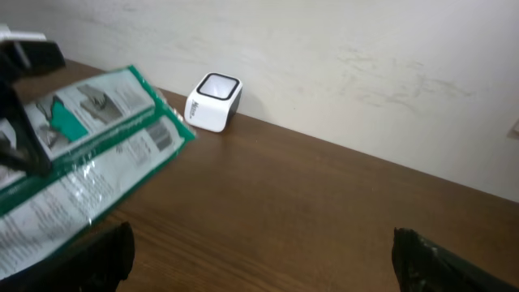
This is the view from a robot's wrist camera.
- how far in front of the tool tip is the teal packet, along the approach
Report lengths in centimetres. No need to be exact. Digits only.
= 21
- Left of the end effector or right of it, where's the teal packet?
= left
